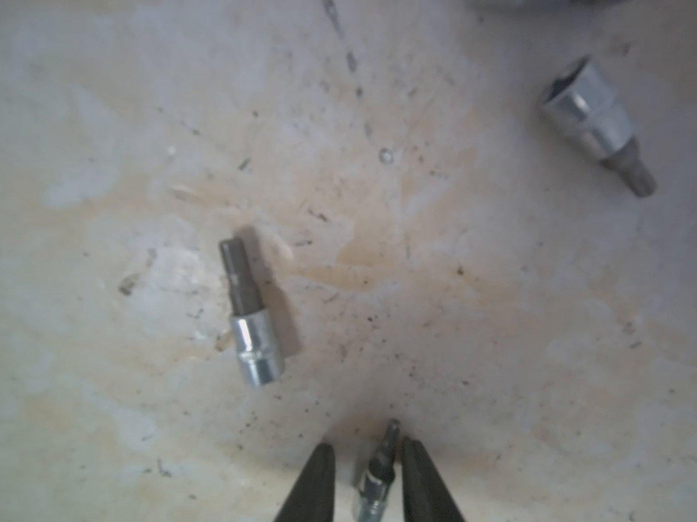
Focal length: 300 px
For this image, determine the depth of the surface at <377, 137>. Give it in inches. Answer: 2.7 inches
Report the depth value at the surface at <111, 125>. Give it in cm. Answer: 7.1 centimetres
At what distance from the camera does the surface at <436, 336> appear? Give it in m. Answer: 0.081 metres
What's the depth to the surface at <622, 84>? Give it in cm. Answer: 6.3 centimetres
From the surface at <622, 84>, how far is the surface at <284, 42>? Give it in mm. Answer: 74 millimetres
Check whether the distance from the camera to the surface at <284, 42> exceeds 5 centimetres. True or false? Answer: true
